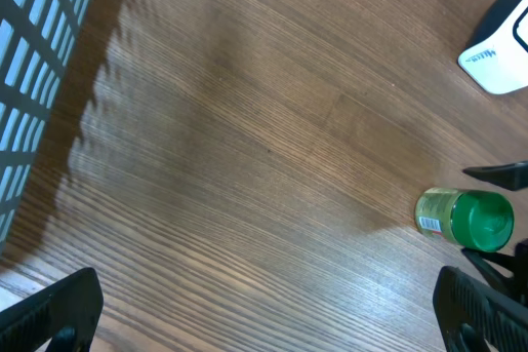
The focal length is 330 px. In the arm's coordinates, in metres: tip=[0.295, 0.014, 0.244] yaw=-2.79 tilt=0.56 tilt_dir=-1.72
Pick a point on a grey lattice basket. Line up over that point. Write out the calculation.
Grey lattice basket: pixel (9, 22)
Spot straight below the gripper: (194, 206)
Error right in the image: about -0.102 m
Error up in the image: about 0.103 m
Image right, in the arm's axes = (cos(yaw), sin(yaw)) = (cos(-2.79), sin(-2.79)) = (-0.939, -0.344)
Image up, in the arm's axes = (-sin(yaw), cos(yaw)) = (0.344, -0.939)
Move = error right * image right + error up * image up = -0.102 * (-0.939, -0.344) + 0.103 * (0.344, -0.939) = (0.131, -0.062) m
Goal = tip + move = (0.295, 0.014) + (0.131, -0.062) = (0.426, -0.048) m
Distance to move = sqrt(0.131^2 + (-0.062)^2) = 0.145 m
Already lined up (within 0.02 m)? 0.145 >= 0.02, so no
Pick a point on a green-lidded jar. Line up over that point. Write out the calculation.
Green-lidded jar: pixel (465, 217)
Spot straight below the gripper: (194, 206)
Error right in the image: about 0.273 m
Error up in the image: about -0.008 m
Image right, in the arm's axes = (cos(yaw), sin(yaw)) = (cos(-2.79), sin(-2.79)) = (-0.939, -0.344)
Image up, in the arm's axes = (-sin(yaw), cos(yaw)) = (0.344, -0.939)
Move = error right * image right + error up * image up = 0.273 * (-0.939, -0.344) + (-0.008) * (0.344, -0.939) = (-0.259, -0.086) m
Goal = tip + move = (0.295, 0.014) + (-0.259, -0.086) = (0.036, -0.072) m
Distance to move = sqrt((-0.259)^2 + (-0.086)^2) = 0.273 m
Already lined up (within 0.02 m)? 0.273 >= 0.02, so no
